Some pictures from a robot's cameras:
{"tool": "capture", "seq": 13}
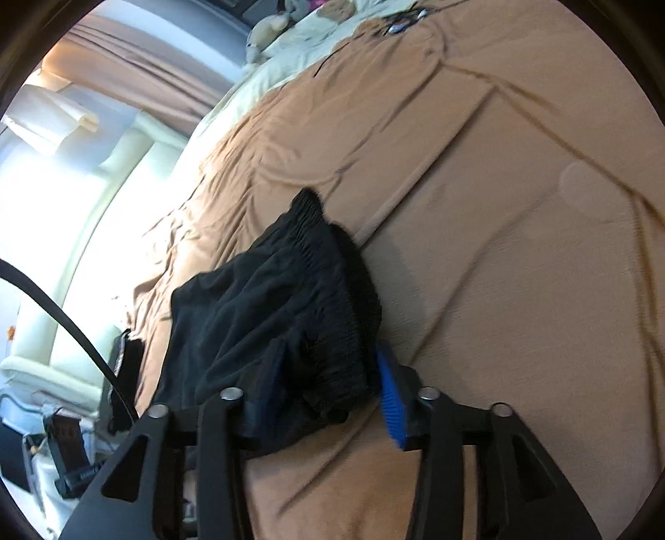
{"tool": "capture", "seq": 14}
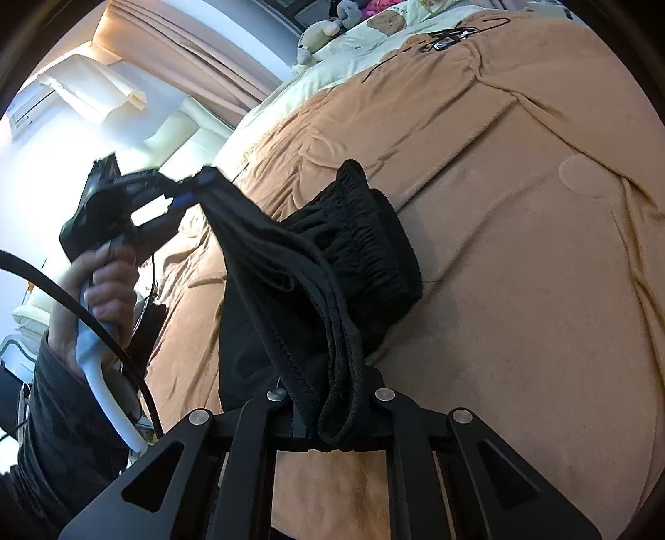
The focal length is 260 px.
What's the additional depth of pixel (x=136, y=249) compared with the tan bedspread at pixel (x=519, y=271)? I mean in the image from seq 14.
5.9 centimetres.
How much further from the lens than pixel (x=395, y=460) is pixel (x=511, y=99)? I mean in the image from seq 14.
Looks like 15.0 centimetres.
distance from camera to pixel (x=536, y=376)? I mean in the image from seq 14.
Pixel (x=536, y=376) sits about 10.5 centimetres away.
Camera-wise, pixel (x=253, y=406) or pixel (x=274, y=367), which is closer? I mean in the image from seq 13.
Pixel (x=253, y=406).
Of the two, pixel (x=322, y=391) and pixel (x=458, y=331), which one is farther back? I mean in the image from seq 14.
Probably pixel (x=458, y=331).
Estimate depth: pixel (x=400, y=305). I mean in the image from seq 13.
It's about 18.7 centimetres away.
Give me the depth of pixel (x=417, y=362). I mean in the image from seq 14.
Looks like 16.1 centimetres.
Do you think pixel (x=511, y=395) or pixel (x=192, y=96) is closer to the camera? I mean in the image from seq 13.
Pixel (x=511, y=395).
